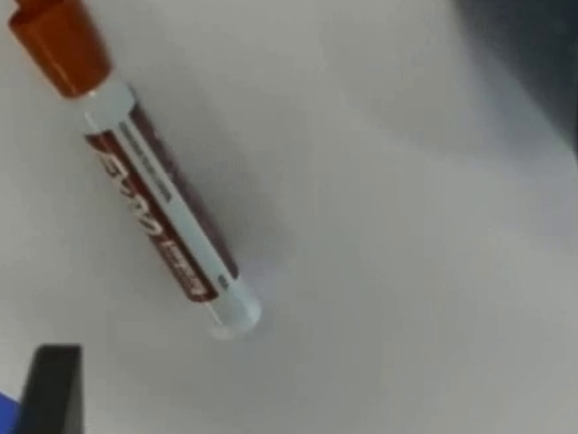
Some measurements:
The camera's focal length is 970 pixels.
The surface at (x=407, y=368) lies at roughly 335 millimeters from the camera.
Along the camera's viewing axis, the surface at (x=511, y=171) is 296 millimeters out.
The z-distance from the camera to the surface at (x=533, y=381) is 348 millimeters.
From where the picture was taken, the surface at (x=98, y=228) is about 281 millimeters away.
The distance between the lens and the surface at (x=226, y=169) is 278 millimeters.
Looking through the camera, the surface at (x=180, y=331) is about 309 millimeters away.
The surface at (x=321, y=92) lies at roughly 269 millimeters from the camera.
